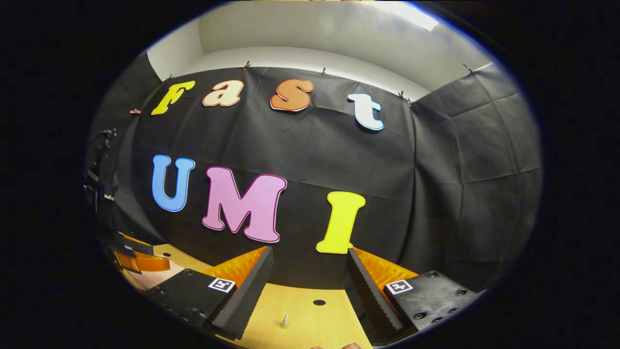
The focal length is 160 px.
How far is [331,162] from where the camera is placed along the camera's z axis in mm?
641

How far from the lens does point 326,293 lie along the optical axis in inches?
21.92

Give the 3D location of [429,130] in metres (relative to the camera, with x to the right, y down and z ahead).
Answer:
(0.671, -0.307, 0.648)

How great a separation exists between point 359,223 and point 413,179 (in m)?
0.41

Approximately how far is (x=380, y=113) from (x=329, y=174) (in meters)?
0.52

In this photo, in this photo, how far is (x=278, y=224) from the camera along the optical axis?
1.888 feet

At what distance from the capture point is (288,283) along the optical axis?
0.57 metres

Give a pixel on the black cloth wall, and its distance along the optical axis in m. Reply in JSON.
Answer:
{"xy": [436, 194], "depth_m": 0.550}

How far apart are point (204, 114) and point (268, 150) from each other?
18.10 inches

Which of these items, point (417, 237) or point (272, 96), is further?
point (272, 96)

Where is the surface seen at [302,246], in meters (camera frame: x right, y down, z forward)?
(-0.033, 0.313, 0.576)

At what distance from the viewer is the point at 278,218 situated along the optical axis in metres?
0.58

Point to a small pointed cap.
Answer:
[285, 321]

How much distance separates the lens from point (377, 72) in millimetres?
1522

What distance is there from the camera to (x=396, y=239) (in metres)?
0.62

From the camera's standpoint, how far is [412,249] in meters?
0.56

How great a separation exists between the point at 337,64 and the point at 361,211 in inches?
78.03

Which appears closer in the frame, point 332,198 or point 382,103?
point 332,198

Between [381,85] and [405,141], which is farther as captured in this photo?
[381,85]
